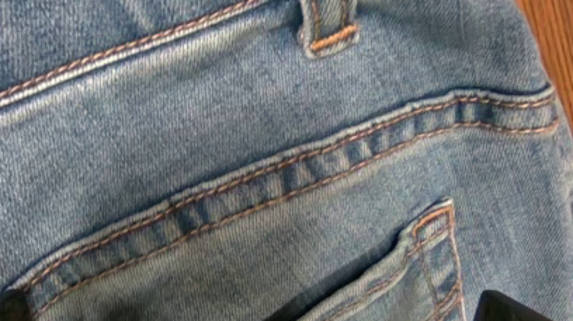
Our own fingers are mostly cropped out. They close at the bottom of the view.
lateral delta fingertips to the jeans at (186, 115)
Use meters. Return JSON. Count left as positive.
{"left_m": 0.017}

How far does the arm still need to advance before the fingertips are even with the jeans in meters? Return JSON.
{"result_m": 0.037}

